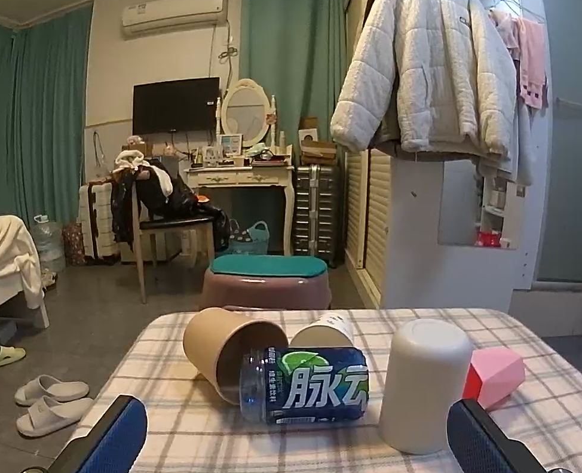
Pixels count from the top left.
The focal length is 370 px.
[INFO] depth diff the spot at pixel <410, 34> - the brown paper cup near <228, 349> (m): 0.723
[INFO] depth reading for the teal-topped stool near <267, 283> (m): 0.876
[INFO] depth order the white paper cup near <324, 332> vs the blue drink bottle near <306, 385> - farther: white paper cup
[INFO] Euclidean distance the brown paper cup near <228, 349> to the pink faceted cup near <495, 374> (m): 0.254
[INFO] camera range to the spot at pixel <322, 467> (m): 0.248
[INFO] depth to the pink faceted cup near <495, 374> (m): 0.286
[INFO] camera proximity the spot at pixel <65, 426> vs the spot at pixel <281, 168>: spot at pixel <65, 426>
